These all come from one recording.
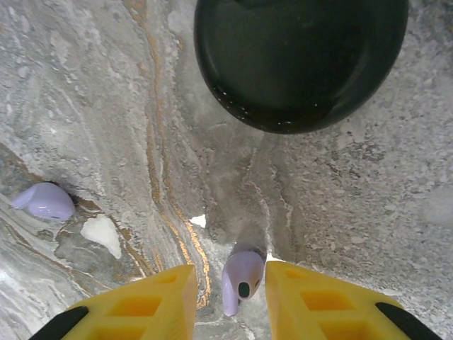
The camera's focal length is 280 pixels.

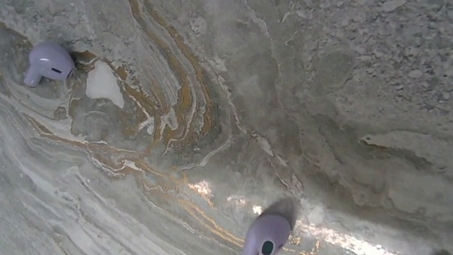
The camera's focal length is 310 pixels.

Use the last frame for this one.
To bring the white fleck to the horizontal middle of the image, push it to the right.
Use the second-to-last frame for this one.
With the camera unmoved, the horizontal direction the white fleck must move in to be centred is right.
